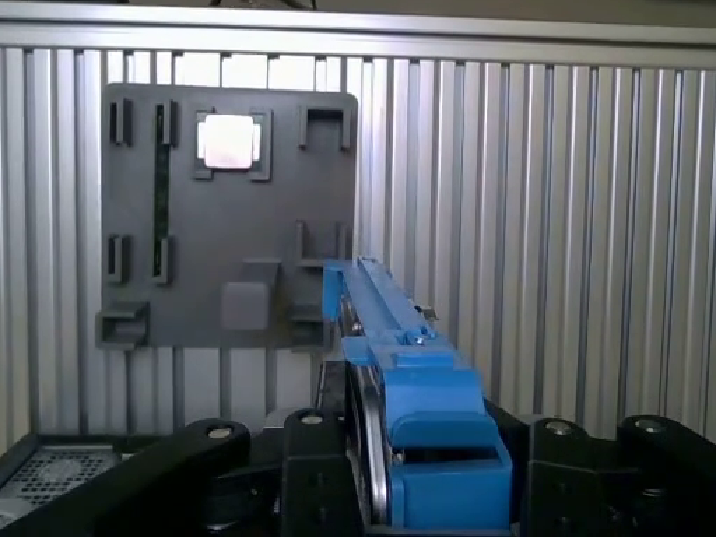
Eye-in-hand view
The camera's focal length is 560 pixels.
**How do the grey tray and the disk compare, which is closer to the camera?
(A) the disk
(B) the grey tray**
(A)

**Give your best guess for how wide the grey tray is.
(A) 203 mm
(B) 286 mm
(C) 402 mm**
(A)

